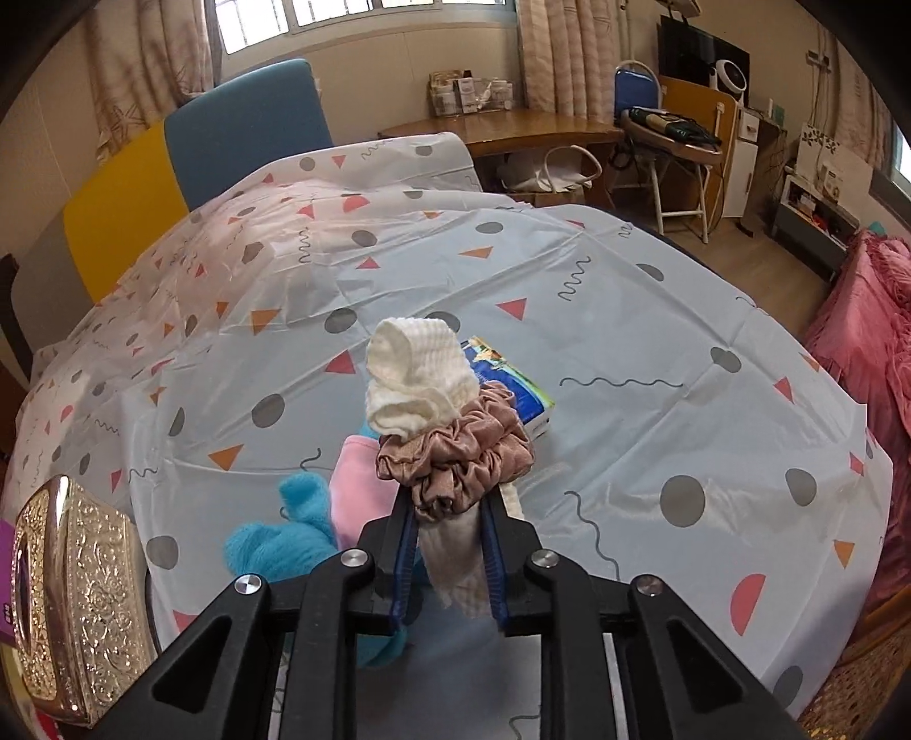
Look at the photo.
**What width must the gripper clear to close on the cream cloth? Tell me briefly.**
Best guess: 3.5cm.

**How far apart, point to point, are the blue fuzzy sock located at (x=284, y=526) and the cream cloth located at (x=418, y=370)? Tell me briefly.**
Around 9.6cm.

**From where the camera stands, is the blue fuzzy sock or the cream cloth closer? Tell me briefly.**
Closer: the cream cloth

